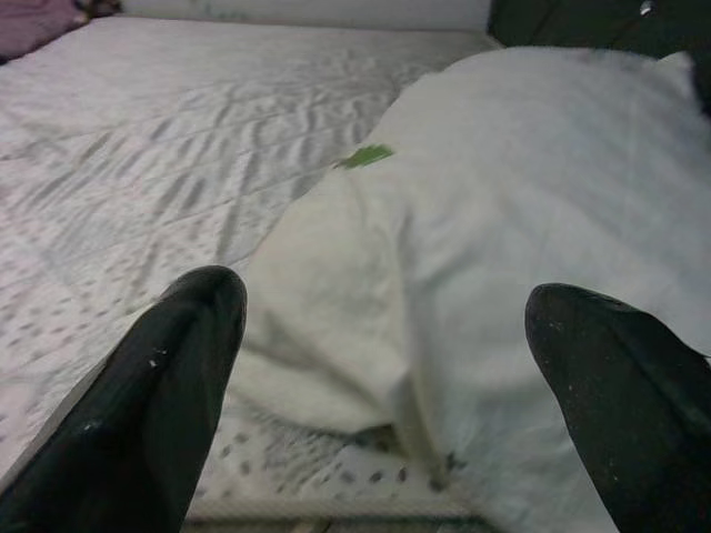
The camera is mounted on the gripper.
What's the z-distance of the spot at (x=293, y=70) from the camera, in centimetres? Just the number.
94.7
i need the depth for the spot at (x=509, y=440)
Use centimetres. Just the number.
22.3
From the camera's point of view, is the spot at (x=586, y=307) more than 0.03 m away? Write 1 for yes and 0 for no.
1
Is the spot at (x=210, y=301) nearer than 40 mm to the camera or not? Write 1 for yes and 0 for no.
0
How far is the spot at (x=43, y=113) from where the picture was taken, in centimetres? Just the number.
70.2
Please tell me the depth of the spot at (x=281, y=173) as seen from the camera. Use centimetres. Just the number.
58.2
